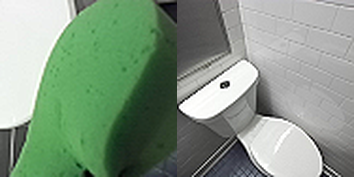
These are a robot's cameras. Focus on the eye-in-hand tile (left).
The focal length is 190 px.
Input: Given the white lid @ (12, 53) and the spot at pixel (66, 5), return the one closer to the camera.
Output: the spot at pixel (66, 5)
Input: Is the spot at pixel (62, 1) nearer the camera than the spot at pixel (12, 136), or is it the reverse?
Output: the spot at pixel (62, 1)
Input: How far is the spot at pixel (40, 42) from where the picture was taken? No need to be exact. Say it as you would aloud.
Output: twenty-nine centimetres
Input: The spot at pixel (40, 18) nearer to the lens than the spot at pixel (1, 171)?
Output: yes
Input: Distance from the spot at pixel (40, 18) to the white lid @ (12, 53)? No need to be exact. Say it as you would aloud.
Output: nine centimetres
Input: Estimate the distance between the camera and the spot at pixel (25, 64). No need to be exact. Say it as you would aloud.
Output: thirty-two centimetres
